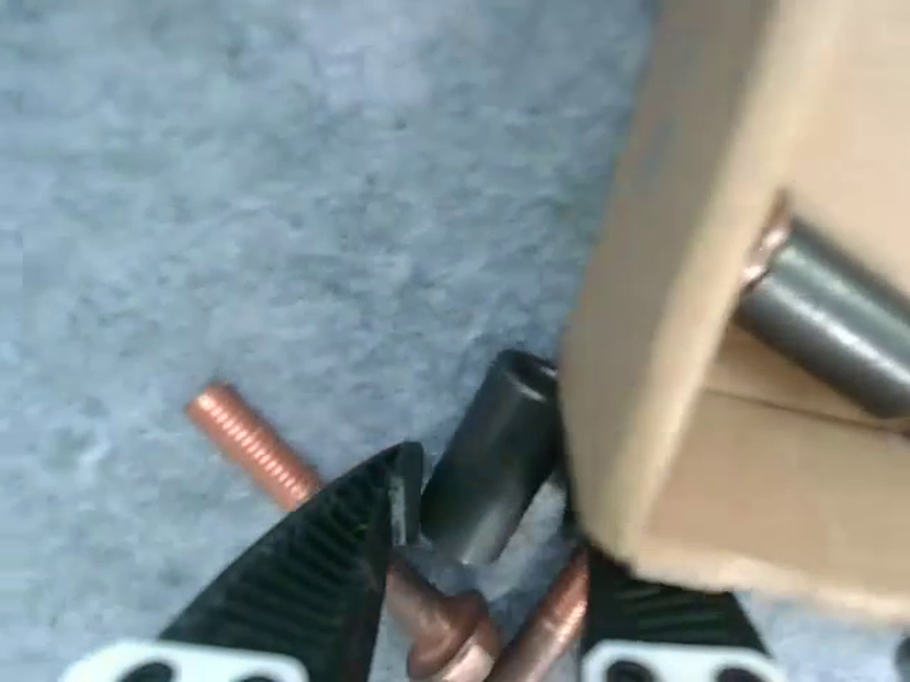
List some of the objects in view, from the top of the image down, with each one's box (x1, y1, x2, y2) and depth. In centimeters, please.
- cardboard box: [562, 0, 910, 621]; 8.6 cm
- black metal cylinder: [737, 219, 910, 419]; 8.7 cm
- black metal cylinder: [421, 350, 562, 564]; 10.3 cm
- copper bolt: [186, 384, 500, 682]; 11.7 cm
- copper bolt: [486, 550, 589, 682]; 12.3 cm

